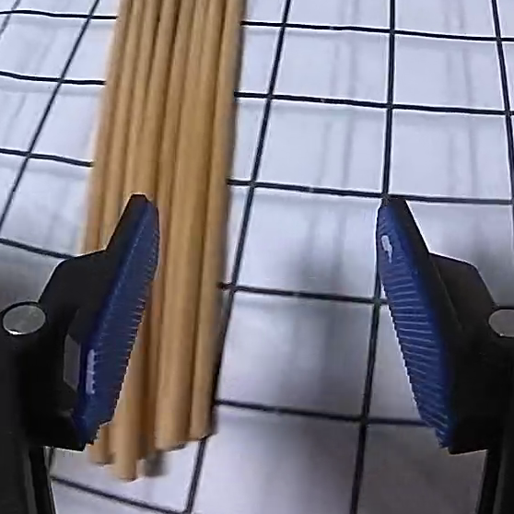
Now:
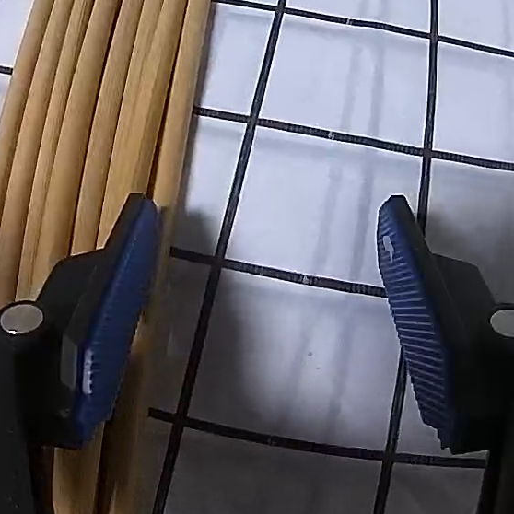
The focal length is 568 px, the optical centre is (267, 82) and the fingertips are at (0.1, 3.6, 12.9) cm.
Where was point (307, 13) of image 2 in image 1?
[304, 25]
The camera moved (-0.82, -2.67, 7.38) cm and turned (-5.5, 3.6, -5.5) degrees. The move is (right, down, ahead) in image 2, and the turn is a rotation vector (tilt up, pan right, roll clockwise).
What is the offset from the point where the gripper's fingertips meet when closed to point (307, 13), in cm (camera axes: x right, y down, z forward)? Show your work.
Match in image 1: (304, 25)
Lens distortion: small
Corrected for the turn = (304, 25) rotated by (5.5, -3.6, 5.5) degrees = (277, -28)
Shift in y = -28 − 13 = -41 px
Pixels from centre = -28 − 82 = -110 px
Depth = (focal length × move down − pixels from centre × move ahead) ÷ shift = (568 × (-2.67) − (-110) × 7.38) ÷ (-41) = (-1516.56 − (-811.8)) ÷ (-41) = -704.76 ÷ (-41) = 17.2 cm
Right of the camera = (x − centre x) × depth ÷ focal length = (307 − 267) × 17.2 ÷ 568 = 1.2 cm
Down from the camera = (y − centre y) × depth ÷ focal length = (13 − 82) × 17.2 ÷ 568 = -2.1 cm
From the fingertips = (right, down, depth) − fingertips = (1.2, -2.1, 17.2) − (0.1, 3.6, 12.9) = (1.1, -5.7, 4.3) cm
Between the fingers? no
